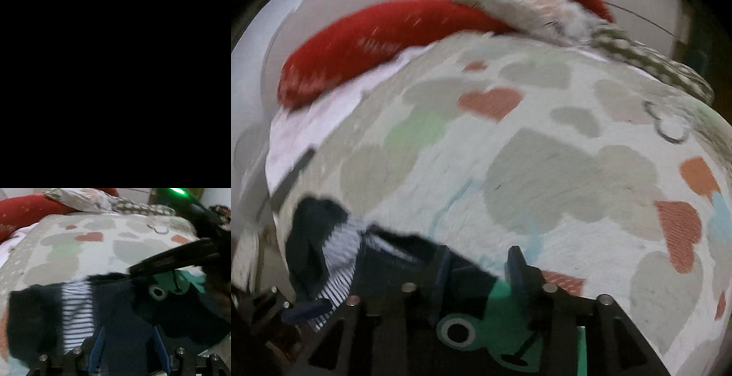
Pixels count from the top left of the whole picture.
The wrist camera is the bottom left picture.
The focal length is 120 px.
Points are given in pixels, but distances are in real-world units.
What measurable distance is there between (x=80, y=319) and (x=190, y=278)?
20.8cm

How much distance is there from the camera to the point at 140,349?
0.119 meters

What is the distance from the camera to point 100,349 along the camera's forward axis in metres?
0.095

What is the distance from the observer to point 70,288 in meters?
0.151

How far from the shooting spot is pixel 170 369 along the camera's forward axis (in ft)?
0.172

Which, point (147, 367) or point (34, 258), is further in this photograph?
point (34, 258)

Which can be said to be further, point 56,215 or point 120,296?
point 56,215

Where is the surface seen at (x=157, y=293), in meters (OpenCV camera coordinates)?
(0.064, 0.017, 0.177)

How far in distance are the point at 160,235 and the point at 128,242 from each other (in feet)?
0.618

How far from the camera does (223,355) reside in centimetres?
11.1

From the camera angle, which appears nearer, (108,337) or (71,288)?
(108,337)

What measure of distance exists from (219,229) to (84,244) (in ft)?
0.982

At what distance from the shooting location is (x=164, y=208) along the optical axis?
2.104ft

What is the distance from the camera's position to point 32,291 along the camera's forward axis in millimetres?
125

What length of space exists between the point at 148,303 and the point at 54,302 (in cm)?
12.7

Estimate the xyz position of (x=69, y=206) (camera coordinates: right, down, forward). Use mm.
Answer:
(-279, -449, 567)

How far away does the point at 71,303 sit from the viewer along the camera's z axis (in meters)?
0.139
